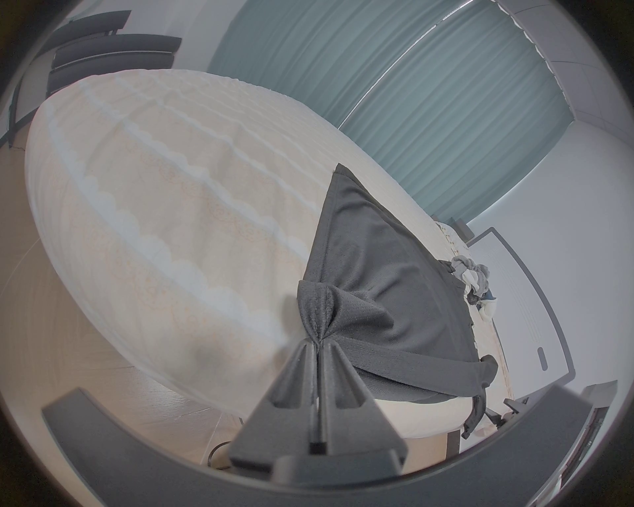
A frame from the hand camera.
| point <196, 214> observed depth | 0.109 meters. |
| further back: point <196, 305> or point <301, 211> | Point <301, 211>. |
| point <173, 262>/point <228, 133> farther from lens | Point <228, 133>. |
